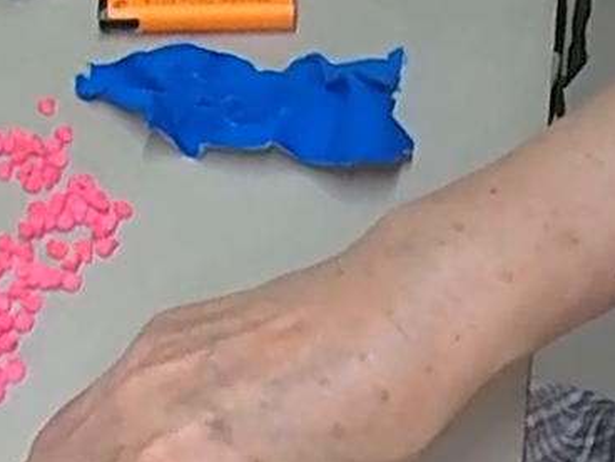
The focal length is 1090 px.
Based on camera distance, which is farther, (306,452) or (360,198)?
(360,198)

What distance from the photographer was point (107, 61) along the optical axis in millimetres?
429

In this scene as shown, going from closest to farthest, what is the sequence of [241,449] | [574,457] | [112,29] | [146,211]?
[241,449]
[146,211]
[112,29]
[574,457]

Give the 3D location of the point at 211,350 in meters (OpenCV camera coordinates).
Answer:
(-0.025, 0.031, 0.282)

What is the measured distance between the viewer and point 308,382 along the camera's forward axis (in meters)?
0.27

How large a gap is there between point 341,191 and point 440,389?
0.14m

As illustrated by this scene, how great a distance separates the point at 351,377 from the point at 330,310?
2.0 cm

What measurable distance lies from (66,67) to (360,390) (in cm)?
22.4

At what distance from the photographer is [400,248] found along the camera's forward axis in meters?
0.29

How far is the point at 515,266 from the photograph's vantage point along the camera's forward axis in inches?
11.17

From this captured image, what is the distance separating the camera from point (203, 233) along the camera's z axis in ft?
1.29

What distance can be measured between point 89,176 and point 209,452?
0.17 meters

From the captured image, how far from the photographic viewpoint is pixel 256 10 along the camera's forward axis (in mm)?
444

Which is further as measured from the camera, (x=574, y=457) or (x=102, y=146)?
(x=574, y=457)

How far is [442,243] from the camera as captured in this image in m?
0.29

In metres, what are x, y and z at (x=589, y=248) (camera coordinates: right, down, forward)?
(0.075, 0.005, 0.293)

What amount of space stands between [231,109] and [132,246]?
0.06 meters

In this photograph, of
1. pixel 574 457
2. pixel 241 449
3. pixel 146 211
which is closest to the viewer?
pixel 241 449

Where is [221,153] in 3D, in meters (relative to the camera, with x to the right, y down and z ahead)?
(-0.032, -0.029, 0.406)

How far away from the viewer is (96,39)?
1.449ft

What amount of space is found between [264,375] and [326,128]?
0.481 feet

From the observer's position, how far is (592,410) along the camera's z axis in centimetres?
51.6

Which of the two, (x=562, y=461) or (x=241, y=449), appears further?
(x=562, y=461)
